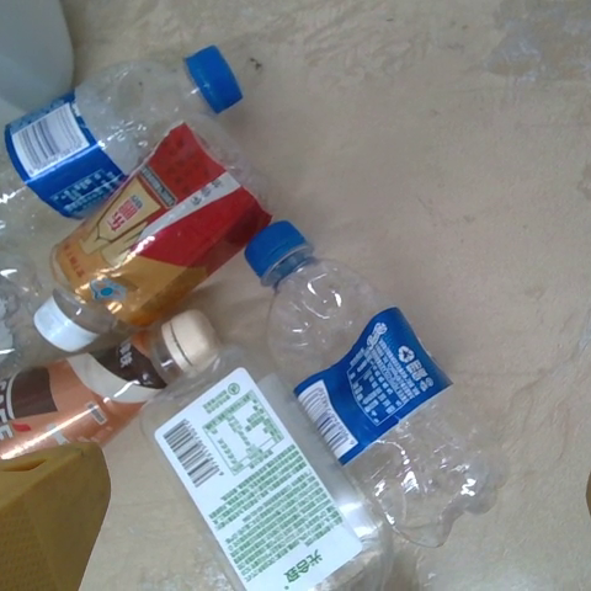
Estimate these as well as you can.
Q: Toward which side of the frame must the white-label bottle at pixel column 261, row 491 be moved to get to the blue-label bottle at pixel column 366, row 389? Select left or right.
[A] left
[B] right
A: B
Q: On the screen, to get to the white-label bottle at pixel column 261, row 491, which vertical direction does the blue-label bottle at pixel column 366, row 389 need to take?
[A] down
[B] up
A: A
